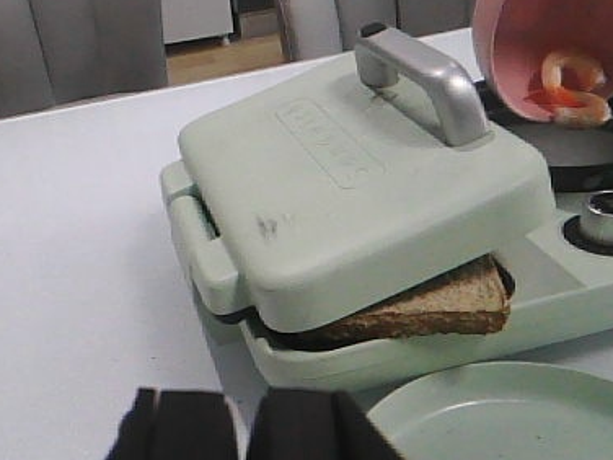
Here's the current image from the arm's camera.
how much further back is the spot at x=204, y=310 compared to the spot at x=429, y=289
0.094 metres.

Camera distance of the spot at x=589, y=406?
0.428 metres.

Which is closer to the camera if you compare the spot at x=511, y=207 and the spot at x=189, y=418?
The spot at x=189, y=418.

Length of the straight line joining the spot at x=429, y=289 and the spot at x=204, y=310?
0.160 metres.

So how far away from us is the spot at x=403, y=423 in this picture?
0.423 metres.

